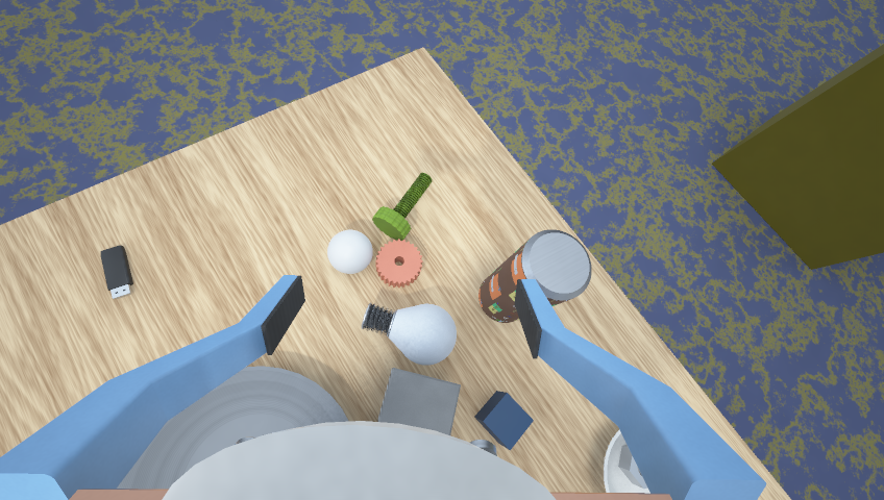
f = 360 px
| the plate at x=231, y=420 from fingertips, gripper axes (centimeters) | left by 16.6; down by 18.8; forward by 9.9 |
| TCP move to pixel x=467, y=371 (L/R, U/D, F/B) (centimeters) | right by 3.8; down by 18.3; forward by 15.1 |
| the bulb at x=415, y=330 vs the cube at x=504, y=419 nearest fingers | bulb |
